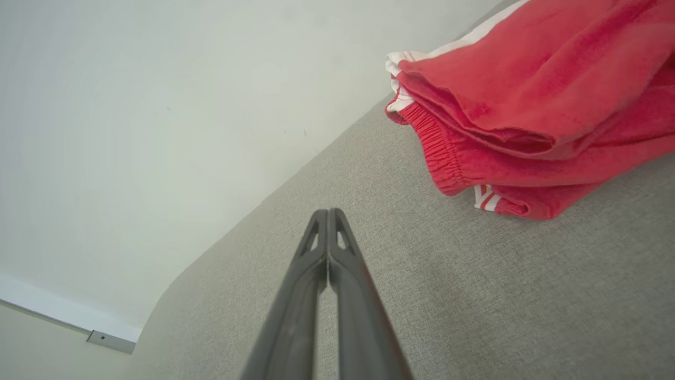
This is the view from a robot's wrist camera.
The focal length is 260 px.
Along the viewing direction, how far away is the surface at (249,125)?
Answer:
59.1 cm
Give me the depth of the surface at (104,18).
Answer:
45.2 cm
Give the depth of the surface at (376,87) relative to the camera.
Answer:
56.1 cm
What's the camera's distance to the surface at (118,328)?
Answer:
99.6 cm
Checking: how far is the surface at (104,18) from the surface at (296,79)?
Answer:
37.4 cm
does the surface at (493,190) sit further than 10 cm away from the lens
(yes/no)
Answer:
Yes
